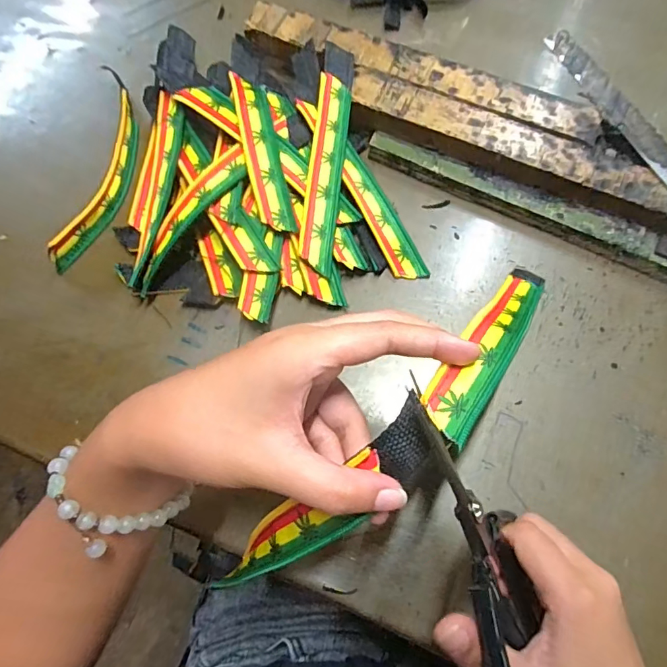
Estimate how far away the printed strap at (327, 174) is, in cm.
36.8
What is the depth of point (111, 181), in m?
0.39
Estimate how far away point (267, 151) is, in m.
0.35
